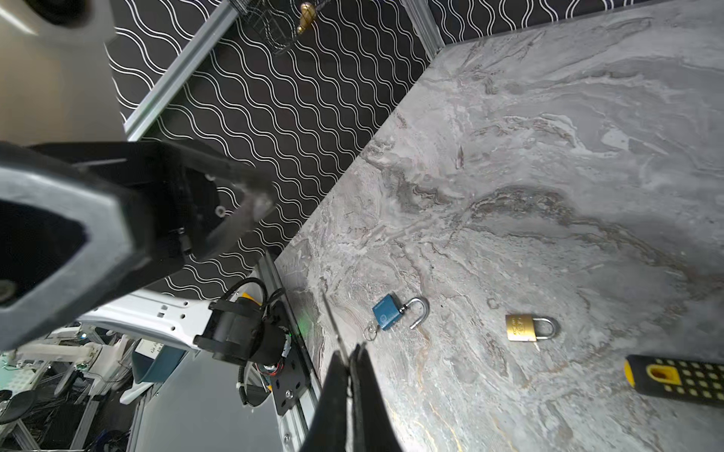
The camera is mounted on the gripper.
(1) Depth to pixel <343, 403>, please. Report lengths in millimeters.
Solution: I'd estimate 68 mm.
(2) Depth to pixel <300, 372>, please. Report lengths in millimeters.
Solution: I'd estimate 407 mm.
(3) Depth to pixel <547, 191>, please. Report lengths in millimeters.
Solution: I'd estimate 318 mm.
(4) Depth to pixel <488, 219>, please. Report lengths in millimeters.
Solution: I'd estimate 349 mm.
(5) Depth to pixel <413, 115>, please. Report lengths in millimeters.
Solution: I'd estimate 601 mm.
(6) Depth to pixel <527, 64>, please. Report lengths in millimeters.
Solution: I'd estimate 449 mm.
